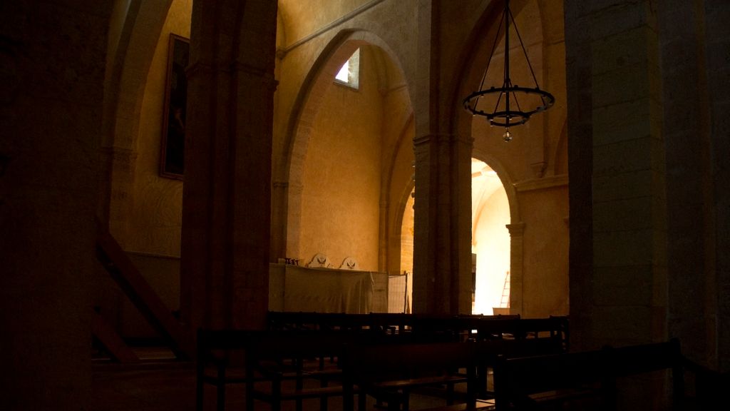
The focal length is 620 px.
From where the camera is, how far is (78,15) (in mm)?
2406

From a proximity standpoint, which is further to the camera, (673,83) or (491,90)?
(491,90)

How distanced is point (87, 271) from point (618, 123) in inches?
143

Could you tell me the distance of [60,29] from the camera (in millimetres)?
2363

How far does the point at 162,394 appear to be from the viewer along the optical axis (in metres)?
5.61

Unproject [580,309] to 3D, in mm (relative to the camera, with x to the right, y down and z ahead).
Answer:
(1933, 930, 5562)

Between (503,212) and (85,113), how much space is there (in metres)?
26.8

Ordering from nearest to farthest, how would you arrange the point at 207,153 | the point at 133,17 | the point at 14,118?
1. the point at 14,118
2. the point at 207,153
3. the point at 133,17

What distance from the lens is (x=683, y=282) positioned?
221 inches

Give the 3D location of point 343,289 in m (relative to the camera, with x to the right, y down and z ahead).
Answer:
(-0.54, 2.06, 15.27)

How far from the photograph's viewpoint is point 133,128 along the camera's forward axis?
1523cm

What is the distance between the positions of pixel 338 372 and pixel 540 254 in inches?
511

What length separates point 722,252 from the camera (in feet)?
16.0

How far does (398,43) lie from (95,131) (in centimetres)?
1371

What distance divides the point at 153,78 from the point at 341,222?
7.79 meters

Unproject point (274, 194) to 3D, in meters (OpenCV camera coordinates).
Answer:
(-2.84, -0.35, 19.58)

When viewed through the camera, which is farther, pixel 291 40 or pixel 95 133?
pixel 291 40

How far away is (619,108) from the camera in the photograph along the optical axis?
4445 mm

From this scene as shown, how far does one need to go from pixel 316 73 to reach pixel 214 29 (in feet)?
32.0

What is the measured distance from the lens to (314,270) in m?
14.6

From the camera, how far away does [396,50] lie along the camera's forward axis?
15484 millimetres

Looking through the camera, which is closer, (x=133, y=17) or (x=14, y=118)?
(x=14, y=118)

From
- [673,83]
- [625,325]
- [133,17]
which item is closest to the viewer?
[625,325]
